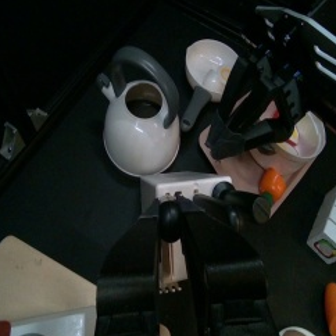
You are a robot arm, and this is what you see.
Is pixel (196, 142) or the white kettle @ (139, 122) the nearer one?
the white kettle @ (139, 122)

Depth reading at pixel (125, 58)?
0.285 metres

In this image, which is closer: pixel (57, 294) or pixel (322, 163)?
pixel (57, 294)

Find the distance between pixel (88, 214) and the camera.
0.298 metres

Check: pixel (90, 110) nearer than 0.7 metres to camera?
yes

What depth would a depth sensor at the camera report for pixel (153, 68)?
0.279 metres

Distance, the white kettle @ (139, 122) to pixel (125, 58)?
0.065 metres

